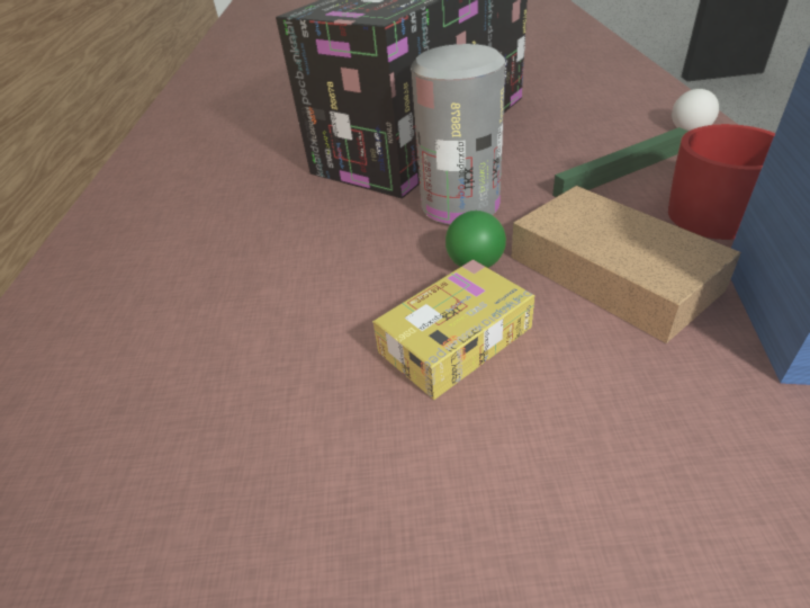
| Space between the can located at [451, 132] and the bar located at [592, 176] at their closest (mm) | 47 millimeters |
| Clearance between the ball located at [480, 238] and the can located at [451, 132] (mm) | 27 millimeters |
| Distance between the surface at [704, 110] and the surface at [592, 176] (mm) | 145 millimeters |
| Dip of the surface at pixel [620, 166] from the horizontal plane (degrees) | 89° |
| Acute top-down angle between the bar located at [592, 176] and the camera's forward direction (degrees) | 65° |
